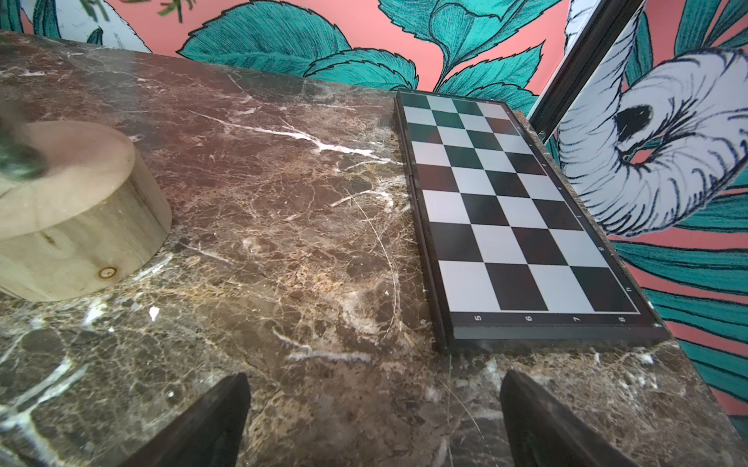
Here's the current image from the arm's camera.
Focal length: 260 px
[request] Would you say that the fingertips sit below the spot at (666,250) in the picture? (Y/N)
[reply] Y
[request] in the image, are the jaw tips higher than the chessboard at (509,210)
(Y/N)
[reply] N
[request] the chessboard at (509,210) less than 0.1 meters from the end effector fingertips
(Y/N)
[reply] N
